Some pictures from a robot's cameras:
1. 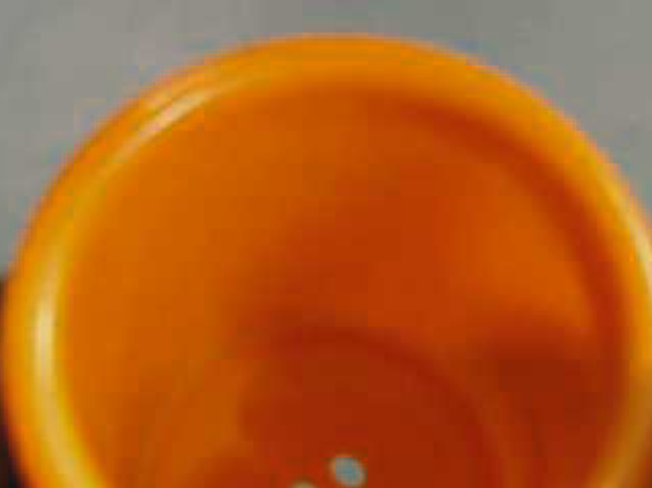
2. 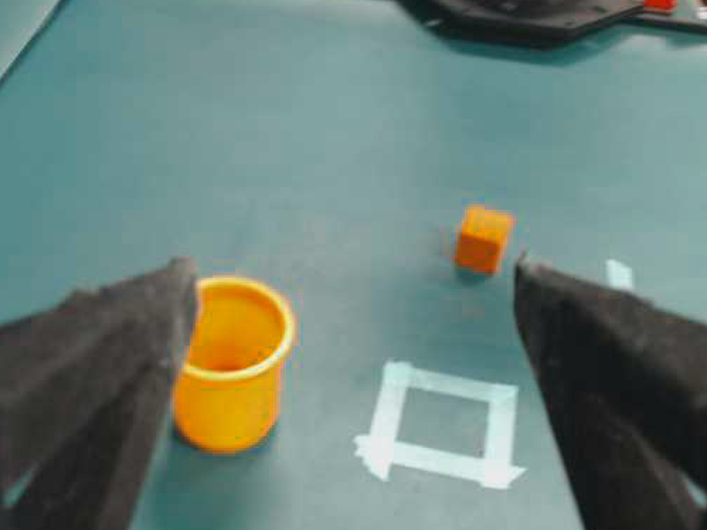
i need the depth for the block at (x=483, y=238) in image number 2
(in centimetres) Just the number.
49.9

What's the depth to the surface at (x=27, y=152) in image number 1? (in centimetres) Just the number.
29.1

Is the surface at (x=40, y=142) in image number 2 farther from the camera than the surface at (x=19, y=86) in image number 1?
yes

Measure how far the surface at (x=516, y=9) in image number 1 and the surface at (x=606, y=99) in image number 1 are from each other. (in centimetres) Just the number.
3.2

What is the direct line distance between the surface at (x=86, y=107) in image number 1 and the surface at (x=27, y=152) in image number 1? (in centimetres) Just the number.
1.7

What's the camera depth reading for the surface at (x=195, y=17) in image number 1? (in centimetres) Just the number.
30.8

